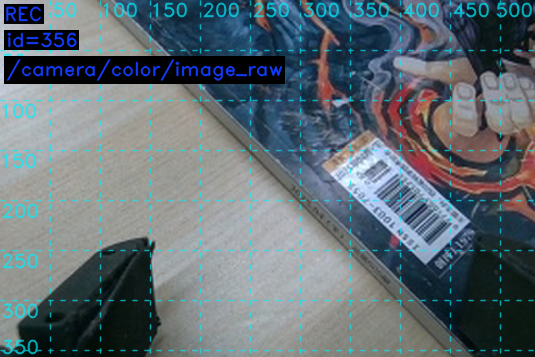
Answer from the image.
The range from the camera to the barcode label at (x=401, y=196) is 11 centimetres.
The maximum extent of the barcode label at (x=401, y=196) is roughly 4 centimetres.
